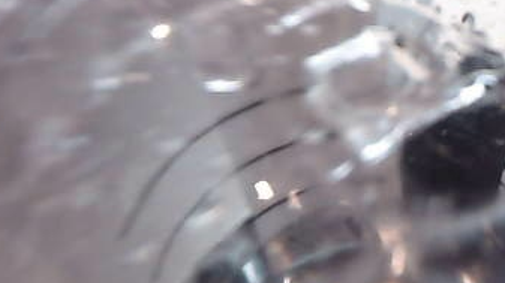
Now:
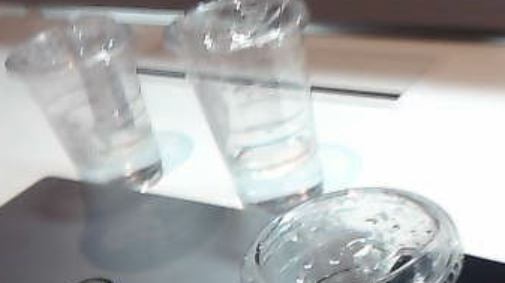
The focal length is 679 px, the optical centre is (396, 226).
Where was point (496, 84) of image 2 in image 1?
out of view
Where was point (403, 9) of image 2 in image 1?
out of view
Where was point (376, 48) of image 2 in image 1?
out of view
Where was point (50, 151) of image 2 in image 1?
out of view
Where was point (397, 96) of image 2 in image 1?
out of view
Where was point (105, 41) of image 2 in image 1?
out of view
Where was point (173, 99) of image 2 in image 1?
out of view
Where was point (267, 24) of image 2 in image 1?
out of view
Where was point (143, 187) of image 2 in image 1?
out of view
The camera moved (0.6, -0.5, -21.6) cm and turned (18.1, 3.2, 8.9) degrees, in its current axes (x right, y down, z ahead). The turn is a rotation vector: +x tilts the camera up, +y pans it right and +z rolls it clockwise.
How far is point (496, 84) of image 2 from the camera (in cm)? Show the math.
Same point in image 1: out of view, so can't triangulate
Estimated depth ≈ 66.6 cm
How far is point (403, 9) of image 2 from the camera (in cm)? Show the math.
Same point in image 1: out of view, so can't triangulate
Estimated depth ≈ 75.3 cm
